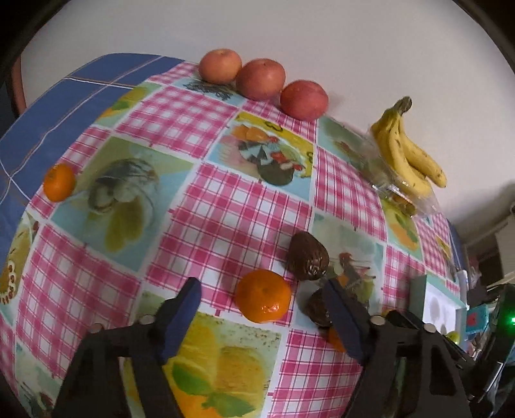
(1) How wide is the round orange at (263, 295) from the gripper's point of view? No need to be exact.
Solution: Approximately 4cm.
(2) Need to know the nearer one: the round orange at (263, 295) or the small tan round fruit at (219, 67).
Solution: The round orange, it seems.
